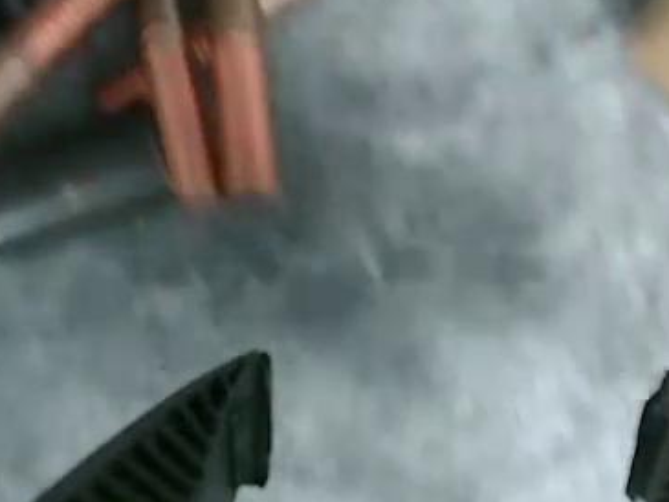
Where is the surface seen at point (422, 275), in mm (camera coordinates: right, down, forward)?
(17, 5, 155)

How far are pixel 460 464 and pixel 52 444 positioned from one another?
2.93 inches

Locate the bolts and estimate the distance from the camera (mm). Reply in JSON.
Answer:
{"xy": [175, 39], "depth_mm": 142}

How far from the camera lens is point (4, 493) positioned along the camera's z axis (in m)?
0.150

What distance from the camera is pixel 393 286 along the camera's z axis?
155 mm

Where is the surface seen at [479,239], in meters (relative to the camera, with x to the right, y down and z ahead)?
(0.027, -0.002, 0.156)

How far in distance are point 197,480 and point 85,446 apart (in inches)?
2.28

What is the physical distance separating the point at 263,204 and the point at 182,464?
0.205ft

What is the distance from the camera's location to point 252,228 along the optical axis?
0.154 metres

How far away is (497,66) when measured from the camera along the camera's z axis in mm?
158

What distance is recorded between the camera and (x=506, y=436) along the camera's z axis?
6.07 inches

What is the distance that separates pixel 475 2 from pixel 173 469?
106mm

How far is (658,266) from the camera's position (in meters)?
0.157

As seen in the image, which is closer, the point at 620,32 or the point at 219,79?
the point at 219,79

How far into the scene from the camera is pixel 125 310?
15.2 centimetres

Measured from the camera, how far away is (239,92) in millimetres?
139
